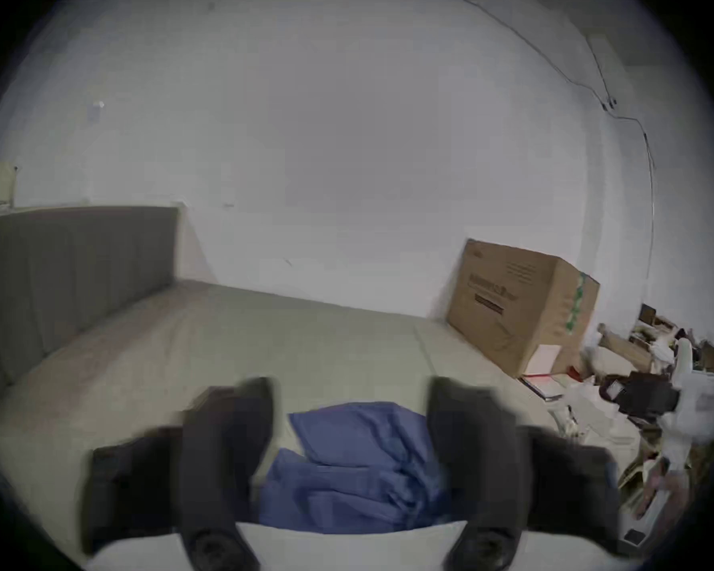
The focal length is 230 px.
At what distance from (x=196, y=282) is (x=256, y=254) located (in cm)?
35.6

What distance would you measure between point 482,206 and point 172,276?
5.538 ft

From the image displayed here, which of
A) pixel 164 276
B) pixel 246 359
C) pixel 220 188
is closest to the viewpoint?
pixel 246 359

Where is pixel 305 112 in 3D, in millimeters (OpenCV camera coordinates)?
(-238, -830, 863)

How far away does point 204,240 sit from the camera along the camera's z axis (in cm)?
94.0

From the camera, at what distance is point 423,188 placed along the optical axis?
1.053 m

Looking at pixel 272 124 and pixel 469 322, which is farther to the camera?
pixel 469 322

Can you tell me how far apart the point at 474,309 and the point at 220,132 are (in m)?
1.545

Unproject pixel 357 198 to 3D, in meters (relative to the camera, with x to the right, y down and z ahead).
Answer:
(0.006, -0.410, 1.018)

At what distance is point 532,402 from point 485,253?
2.418 feet

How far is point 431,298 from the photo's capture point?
1.212 meters

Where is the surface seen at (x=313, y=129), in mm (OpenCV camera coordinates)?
(-200, -736, 895)

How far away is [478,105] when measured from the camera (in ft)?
3.156

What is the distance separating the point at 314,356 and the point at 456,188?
1072 mm

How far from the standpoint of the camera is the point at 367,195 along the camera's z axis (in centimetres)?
102.0

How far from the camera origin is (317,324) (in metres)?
0.854

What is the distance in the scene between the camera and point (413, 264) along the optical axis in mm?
1144

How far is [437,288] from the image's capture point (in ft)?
3.938

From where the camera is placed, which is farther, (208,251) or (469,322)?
(469,322)

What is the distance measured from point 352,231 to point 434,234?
1.410ft

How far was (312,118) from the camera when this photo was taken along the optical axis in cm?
87.9

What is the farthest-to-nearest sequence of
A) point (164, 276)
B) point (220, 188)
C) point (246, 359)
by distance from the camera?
1. point (220, 188)
2. point (164, 276)
3. point (246, 359)
